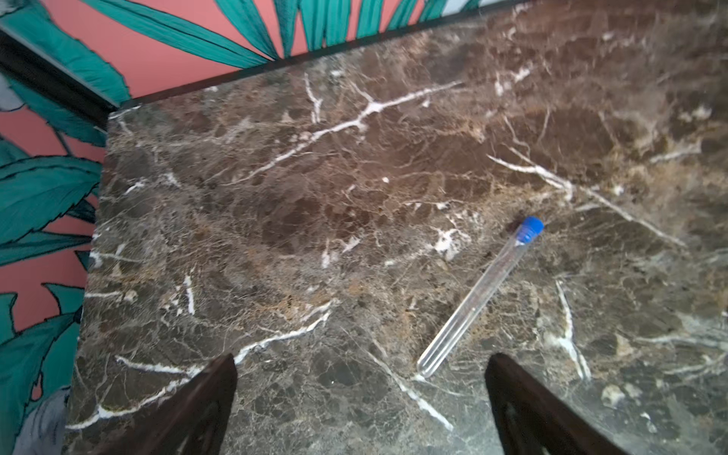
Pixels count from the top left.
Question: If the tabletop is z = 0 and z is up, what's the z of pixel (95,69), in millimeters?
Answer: ~41 mm

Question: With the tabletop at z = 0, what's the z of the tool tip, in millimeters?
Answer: ~145 mm

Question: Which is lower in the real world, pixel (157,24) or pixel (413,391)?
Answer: Pixel (413,391)

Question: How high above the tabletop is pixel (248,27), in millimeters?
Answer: ~31 mm

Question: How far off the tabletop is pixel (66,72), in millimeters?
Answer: ~47 mm

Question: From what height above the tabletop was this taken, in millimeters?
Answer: ~250 mm

